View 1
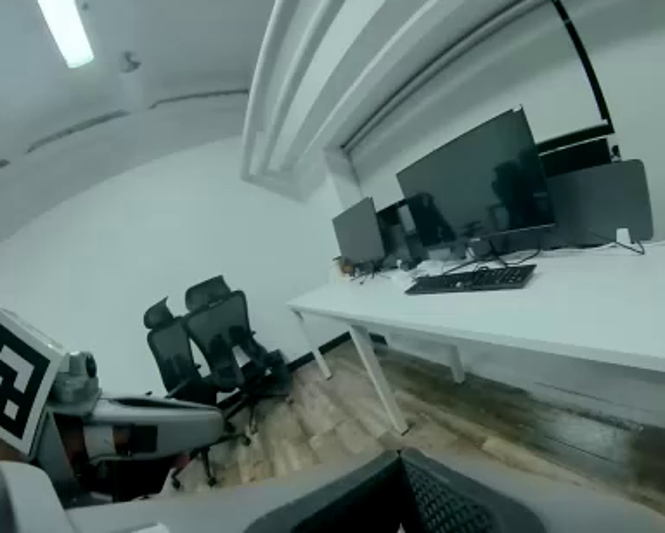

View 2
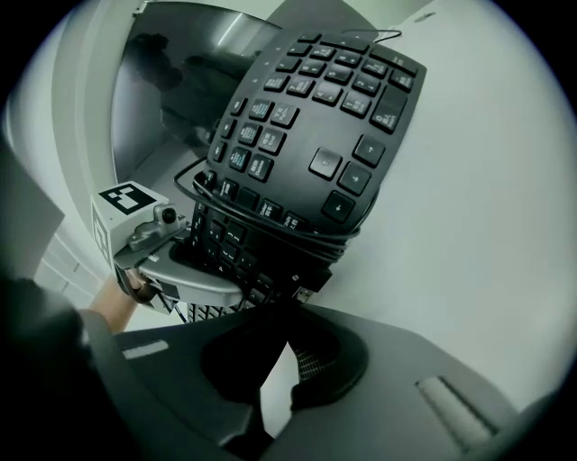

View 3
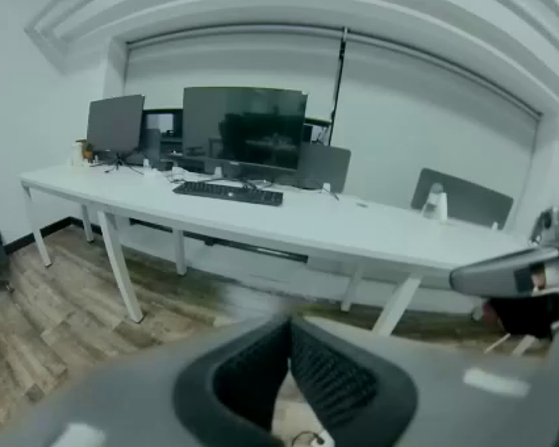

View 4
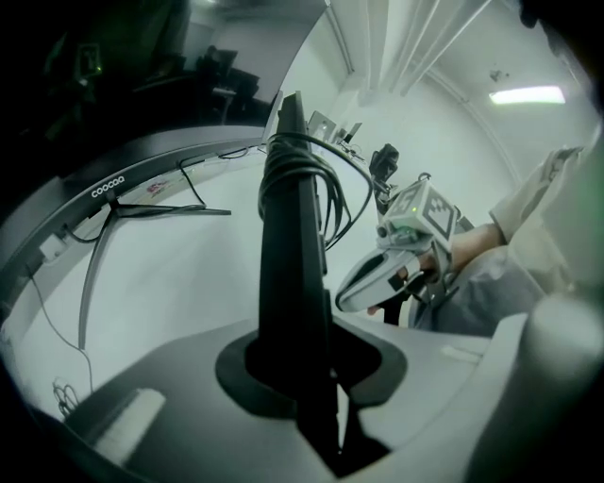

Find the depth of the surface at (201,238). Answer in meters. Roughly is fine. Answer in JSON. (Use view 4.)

{"answer_m": 0.2}

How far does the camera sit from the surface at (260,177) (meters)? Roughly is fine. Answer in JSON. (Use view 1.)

{"answer_m": 2.8}

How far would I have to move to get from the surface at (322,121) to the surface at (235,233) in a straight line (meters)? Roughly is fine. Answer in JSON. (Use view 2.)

{"answer_m": 0.1}

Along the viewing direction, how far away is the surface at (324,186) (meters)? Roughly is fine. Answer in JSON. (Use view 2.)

{"answer_m": 0.1}

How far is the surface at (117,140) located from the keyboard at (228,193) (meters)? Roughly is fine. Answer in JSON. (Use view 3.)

{"answer_m": 1.0}

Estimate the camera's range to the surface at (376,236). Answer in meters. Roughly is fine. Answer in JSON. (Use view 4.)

{"answer_m": 0.5}

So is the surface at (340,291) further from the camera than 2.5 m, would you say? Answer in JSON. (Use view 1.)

{"answer": false}

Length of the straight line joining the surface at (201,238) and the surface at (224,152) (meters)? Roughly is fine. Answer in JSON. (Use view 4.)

{"answer_m": 0.3}

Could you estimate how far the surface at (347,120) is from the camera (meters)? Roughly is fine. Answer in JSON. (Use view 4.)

{"answer_m": 1.8}

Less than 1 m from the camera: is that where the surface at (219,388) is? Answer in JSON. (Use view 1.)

{"answer": false}

